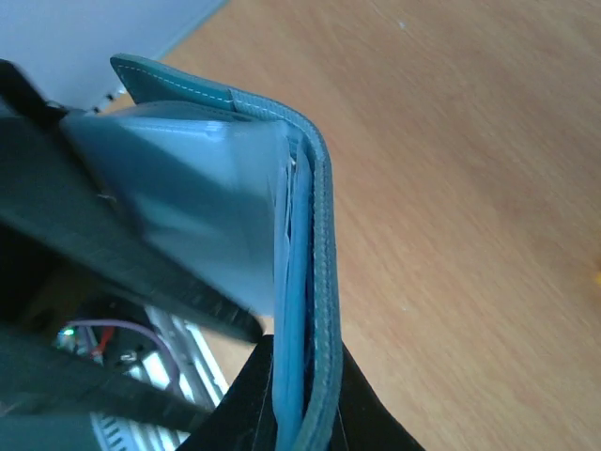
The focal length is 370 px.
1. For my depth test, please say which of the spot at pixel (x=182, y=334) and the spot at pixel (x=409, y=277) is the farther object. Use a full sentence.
Of the spot at pixel (x=182, y=334) and the spot at pixel (x=409, y=277), the more remote from the camera is the spot at pixel (x=182, y=334).
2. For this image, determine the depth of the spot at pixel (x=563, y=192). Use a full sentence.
The spot at pixel (x=563, y=192) is at a depth of 338 mm.
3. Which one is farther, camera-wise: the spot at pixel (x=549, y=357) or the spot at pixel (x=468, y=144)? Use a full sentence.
In terms of distance to the camera, between the spot at pixel (x=549, y=357) and the spot at pixel (x=468, y=144) the larger belongs to the spot at pixel (x=468, y=144).
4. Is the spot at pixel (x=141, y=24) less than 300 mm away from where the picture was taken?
no
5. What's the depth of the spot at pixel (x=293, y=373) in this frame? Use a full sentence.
In camera coordinates, the spot at pixel (x=293, y=373) has a depth of 71 mm.
